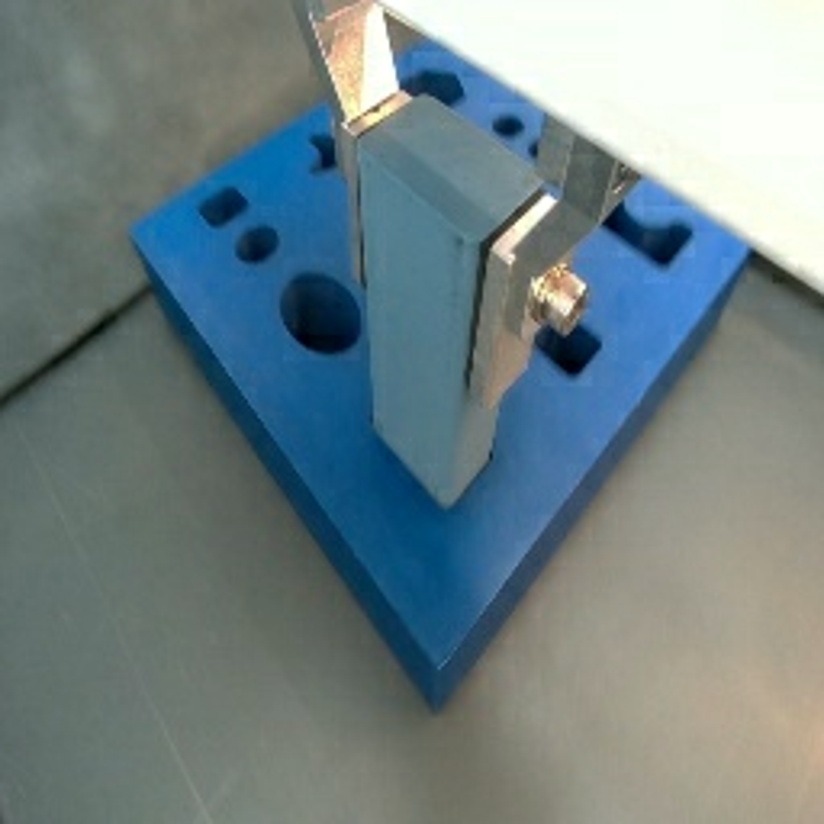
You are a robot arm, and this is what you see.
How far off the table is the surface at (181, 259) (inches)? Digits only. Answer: 1.9
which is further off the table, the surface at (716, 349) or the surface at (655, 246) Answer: surface at (655, 246)
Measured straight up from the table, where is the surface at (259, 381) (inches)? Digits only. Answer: 1.9
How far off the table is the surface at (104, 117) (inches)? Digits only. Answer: 2.4
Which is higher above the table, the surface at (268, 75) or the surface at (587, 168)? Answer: surface at (587, 168)
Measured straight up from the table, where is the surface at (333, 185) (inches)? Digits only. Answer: 1.9
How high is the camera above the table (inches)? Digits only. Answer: 8.3
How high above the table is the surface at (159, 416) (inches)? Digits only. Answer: 0.0
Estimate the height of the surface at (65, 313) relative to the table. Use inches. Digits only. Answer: 0.6
